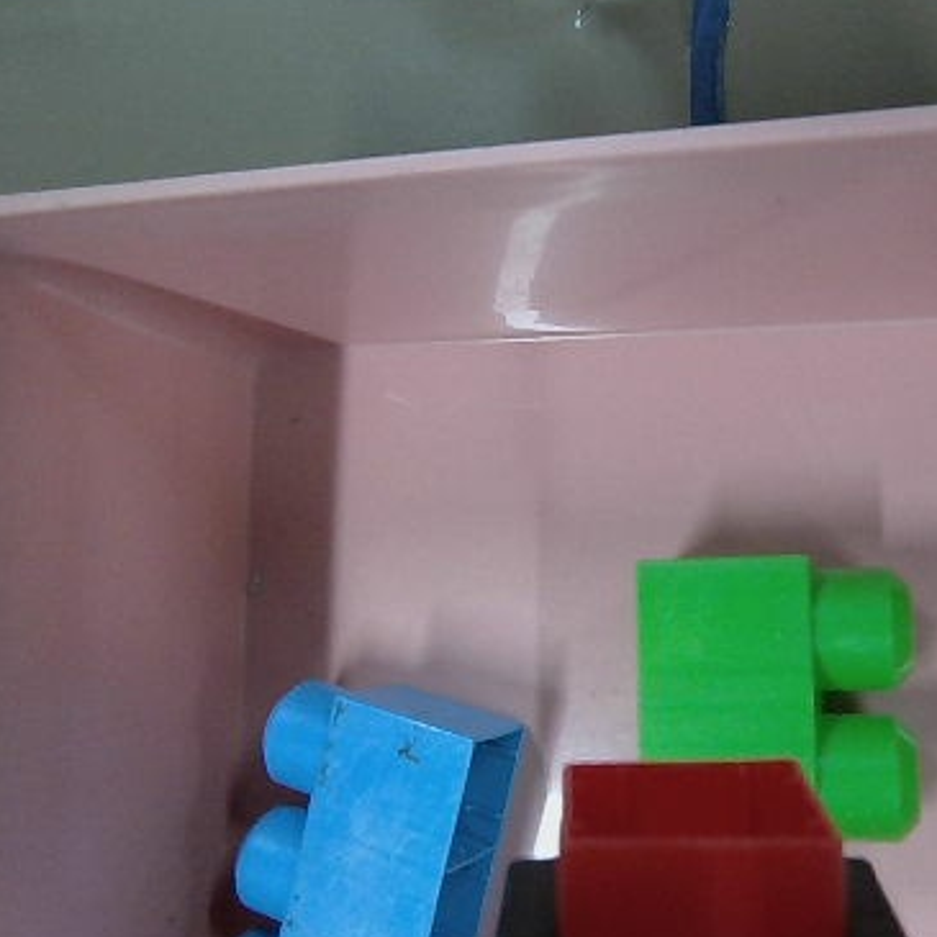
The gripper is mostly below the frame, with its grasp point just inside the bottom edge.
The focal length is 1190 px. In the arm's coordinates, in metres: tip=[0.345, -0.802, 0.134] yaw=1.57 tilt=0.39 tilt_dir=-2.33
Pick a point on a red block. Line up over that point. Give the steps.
Red block: at (702, 874)
Where the gripper would land: (688, 930)
Gap right in the image ≈ 0.008 m
Gap up in the image ≈ 0.011 m
Image right, in the arm's axes = (cos(yaw), sin(yaw)) = (cos(1.57), sin(1.57)) = (0.001, 1.000)
Image up, in the arm's axes = (-sin(yaw), cos(yaw)) = (-1.000, 0.001)
Move = gap right · image right + gap up · image up = 0.008 · (0.001, 1.000) + 0.011 · (-1.000, 0.001) = (-0.011, 0.008) m
Goal = tip + move = (0.345, -0.802) + (-0.011, 0.008) = (0.334, -0.794) m
Length of the move = √((-0.011)² + 0.008²) = 0.014 m
Lined up before the move (within 0.02 m)? 0.014 < 0.02, so yes
